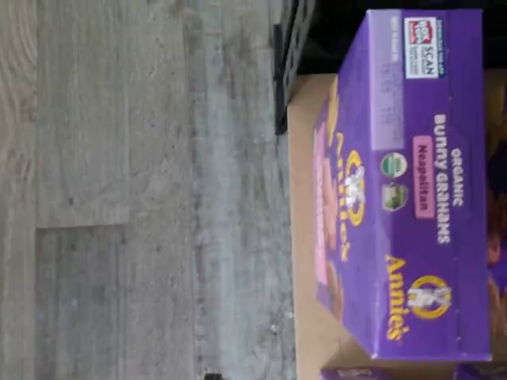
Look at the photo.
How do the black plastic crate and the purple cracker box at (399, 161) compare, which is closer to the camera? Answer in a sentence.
Of the black plastic crate and the purple cracker box at (399, 161), the shallower in depth is the purple cracker box.
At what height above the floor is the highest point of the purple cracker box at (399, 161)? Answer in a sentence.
Measured up from the floor, the highest point of the purple cracker box at (399, 161) is at 10.9 inches.
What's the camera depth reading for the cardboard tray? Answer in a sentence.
From the viewpoint of this photo, the cardboard tray is 14.9 inches away.
